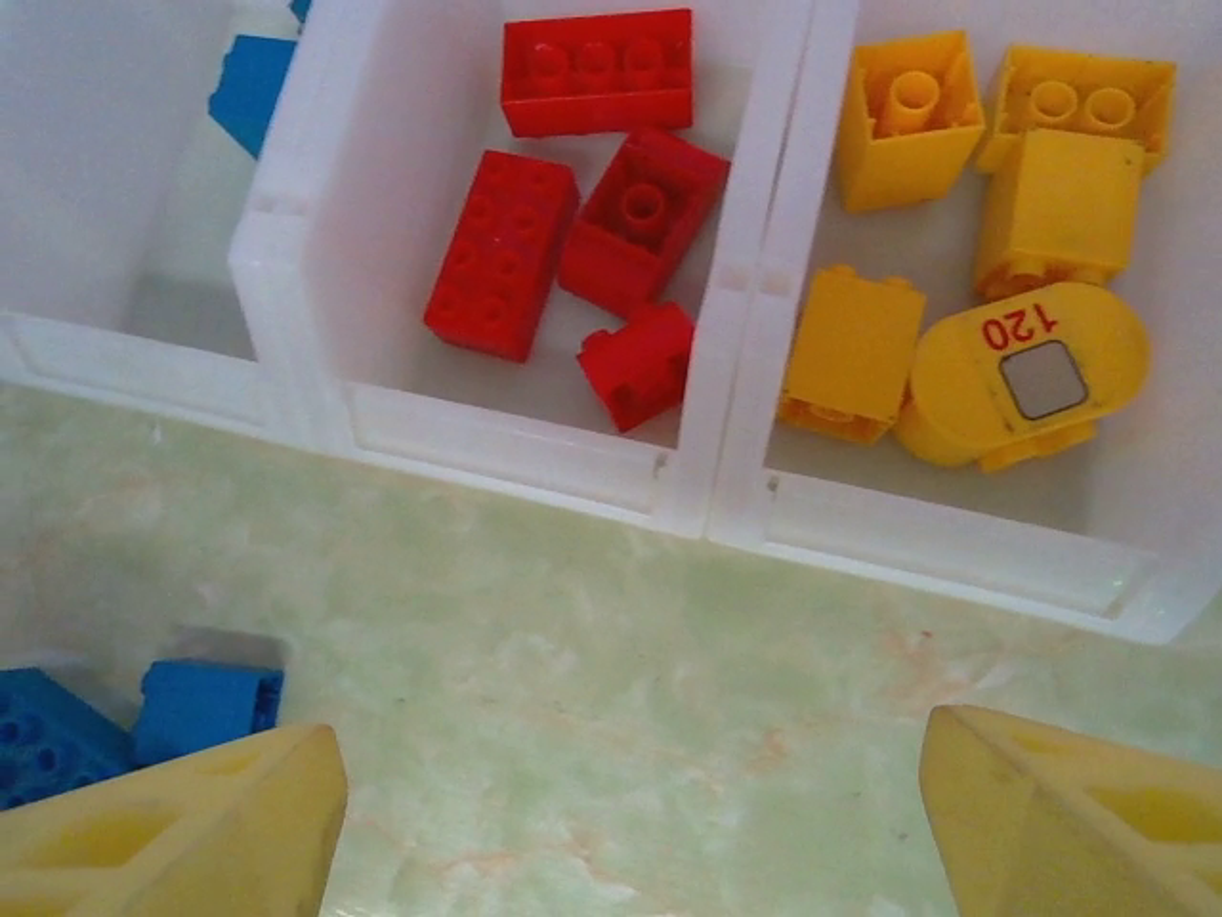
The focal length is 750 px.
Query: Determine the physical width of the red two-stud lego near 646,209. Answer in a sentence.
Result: Edge to edge, the red two-stud lego near 646,209 spans 1.4 inches.
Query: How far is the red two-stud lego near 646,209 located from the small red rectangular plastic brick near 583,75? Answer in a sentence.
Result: Measured point to point, the red two-stud lego near 646,209 and the small red rectangular plastic brick near 583,75 are 2.0 inches apart.
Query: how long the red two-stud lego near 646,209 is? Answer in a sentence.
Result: Measured along its longest side, the red two-stud lego near 646,209 is about 2.3 inches.
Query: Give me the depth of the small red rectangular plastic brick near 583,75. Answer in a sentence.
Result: The scene depth at the small red rectangular plastic brick near 583,75 is 9.6 inches.
